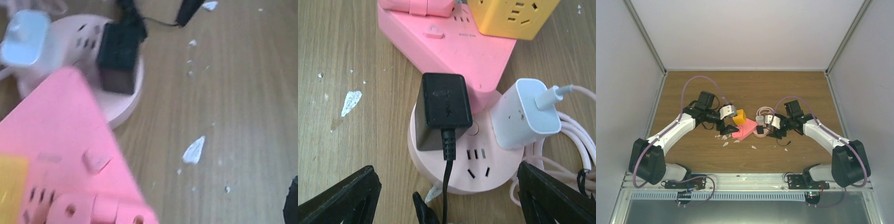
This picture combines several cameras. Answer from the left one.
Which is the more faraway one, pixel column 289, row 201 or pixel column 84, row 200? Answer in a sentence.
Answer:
Pixel column 84, row 200 is the more distant one.
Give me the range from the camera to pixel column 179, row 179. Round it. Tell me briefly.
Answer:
11 inches from the camera.
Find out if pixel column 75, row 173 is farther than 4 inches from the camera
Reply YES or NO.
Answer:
YES
